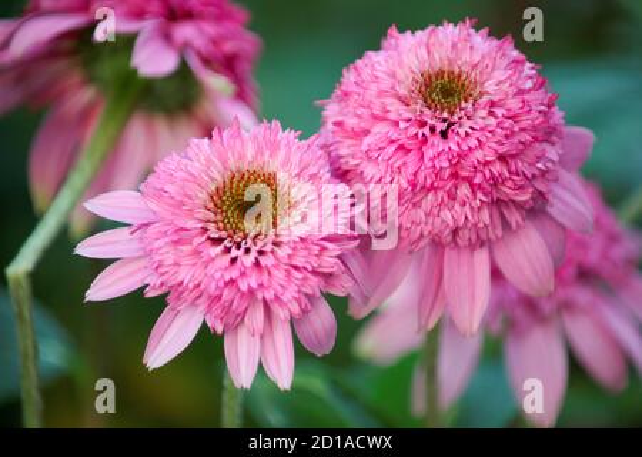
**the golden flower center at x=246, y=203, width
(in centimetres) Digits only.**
2.0

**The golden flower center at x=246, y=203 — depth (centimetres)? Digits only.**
37.2

